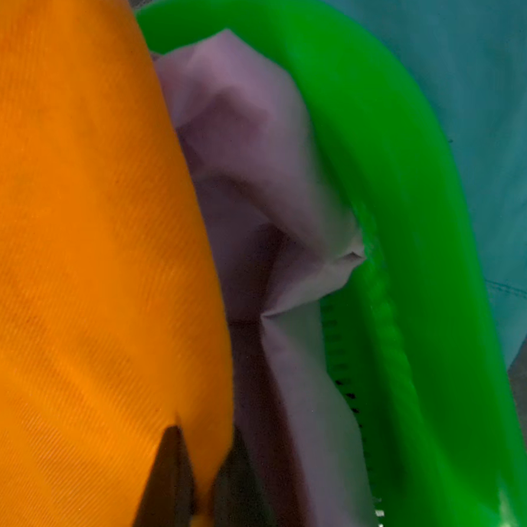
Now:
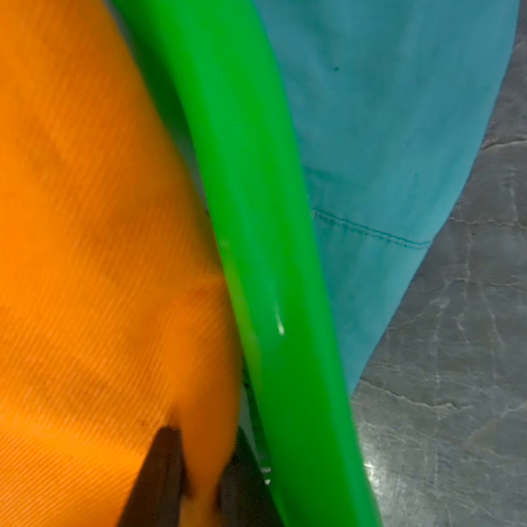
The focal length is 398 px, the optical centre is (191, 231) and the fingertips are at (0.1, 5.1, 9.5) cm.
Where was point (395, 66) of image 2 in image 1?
[508, 140]
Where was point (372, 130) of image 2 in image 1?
[488, 191]
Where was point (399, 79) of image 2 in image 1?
[512, 151]
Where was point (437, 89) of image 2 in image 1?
out of view
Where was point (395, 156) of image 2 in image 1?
[510, 214]
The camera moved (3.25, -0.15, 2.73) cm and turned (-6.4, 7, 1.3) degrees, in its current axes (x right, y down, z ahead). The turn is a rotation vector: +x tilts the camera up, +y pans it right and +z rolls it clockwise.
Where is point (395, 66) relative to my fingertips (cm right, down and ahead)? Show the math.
Match in image 1: (508, 140)
Lens distortion: small
Without the rotation = (508, 140) rotated by (6.4, -7, -1.3) degrees = (441, 95)
Disparity in x = 441 − 395 = 46 px
Pixels from centre = 441 − 191 = 250 px
Depth = (focal length × move right − pixels from centre × move ahead) ÷ disparity = (398 × 3.25 − 250 × 2.73) ÷ 46 = (1293.5 − 682.5) ÷ 46 = 611 ÷ 46 = 13.3 cm
Right of the camera ≈ 6.9 cm
Down from the camera ≈ -5.1 cm
From the fingertips = (right, down, depth) − fingertips = (6.9, -5.1, 13.3) − (0.1, 5.1, 9.5) = (6.8, -10.2, 3.8) cm
Would closing now pinch that exact spot? no
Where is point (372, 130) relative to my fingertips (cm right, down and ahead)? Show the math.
Match in image 1: (488, 191)
Lens distortion: small
Without the rotation = (488, 191) rotated by (6.4, -7, -1.3) degrees = (421, 144)
Disparity in x = 421 − 372 = 49 px
Pixels from centre = 421 − 191 = 230 px
Depth = (focal length × move right − pixels from centre × move ahead) ÷ disparity = (398 × 3.25 − 230 × 2.73) ÷ 49 = (1293.5 − 627.9) ÷ 49 = 665.6 ÷ 49 = 13.6 cm
Right of the camera ≈ 6.1 cm
Down from the camera ≈ -3.2 cm
From the fingertips = (right, down, depth) − fingertips = (6.1, -3.2, 13.6) − (0.1, 5.1, 9.5) = (6.0, -8.3, 4.1) cm
Would closing now pinch that exact spot? no
